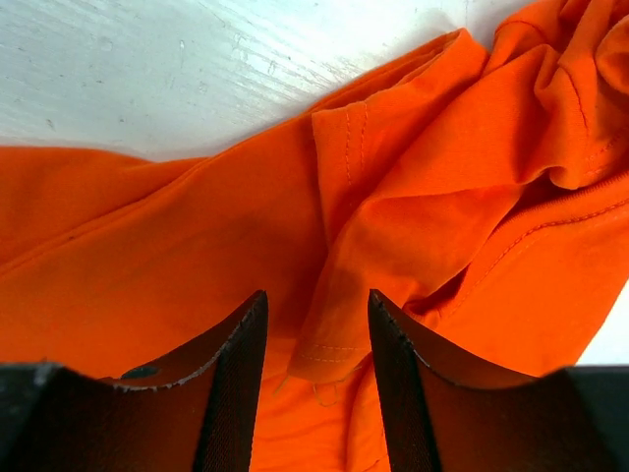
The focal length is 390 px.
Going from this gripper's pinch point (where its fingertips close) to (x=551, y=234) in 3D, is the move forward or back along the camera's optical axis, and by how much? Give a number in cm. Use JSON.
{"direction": "forward", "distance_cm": 3.0}

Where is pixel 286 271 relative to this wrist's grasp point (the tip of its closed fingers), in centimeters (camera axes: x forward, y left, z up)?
(1.1, 1.3, 0.6)

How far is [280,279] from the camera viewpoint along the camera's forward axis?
0.530 ft

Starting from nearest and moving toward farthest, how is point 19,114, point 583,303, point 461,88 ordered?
point 19,114
point 461,88
point 583,303

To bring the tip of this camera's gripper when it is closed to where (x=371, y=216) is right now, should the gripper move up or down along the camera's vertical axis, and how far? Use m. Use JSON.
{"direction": "up", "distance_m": 0.027}

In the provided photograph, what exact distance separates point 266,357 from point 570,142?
0.150 m

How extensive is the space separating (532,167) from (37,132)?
0.174m

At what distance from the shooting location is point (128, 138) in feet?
0.431

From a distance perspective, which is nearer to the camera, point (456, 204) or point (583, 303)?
point (456, 204)

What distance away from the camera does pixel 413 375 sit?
0.079 m

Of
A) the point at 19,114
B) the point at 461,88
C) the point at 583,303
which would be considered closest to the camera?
the point at 19,114

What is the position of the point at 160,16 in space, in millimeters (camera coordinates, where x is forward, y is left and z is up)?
(120, 51, 71)

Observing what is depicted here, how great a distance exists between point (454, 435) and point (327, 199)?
0.330ft

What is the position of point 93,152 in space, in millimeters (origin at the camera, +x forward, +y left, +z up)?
(125, 75, 29)

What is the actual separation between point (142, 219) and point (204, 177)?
2.6 centimetres

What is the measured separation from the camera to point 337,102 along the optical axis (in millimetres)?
140

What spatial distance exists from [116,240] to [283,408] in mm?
120

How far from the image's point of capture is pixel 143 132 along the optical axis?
0.132 metres

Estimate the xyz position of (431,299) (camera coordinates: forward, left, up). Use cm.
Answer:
(17.4, -4.9, -2.6)

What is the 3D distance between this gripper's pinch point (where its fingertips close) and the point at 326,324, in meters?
0.016

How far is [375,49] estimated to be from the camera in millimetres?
143

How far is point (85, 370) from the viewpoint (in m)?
0.153

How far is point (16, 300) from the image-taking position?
0.134 meters

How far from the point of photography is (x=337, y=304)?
0.498ft

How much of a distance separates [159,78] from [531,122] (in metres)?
0.133

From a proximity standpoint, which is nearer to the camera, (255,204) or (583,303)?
(255,204)

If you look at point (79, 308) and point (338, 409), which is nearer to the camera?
point (79, 308)
